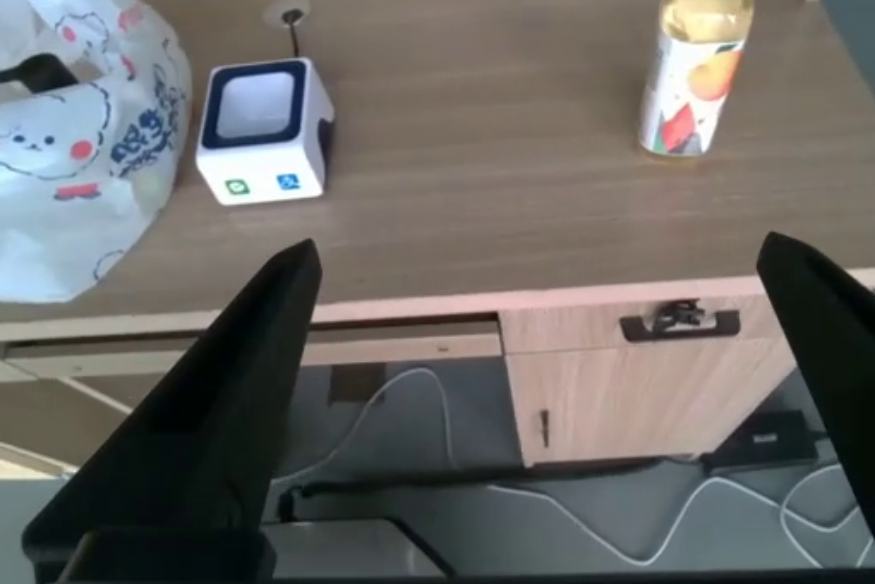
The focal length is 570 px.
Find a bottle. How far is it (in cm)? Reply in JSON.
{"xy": [706, 19], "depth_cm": 37.0}
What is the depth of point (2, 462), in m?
0.975
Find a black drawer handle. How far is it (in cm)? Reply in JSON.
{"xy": [678, 320], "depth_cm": 47.9}
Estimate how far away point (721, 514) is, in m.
1.005
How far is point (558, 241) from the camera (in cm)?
45.2
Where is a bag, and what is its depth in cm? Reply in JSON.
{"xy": [60, 157], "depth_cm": 37.5}
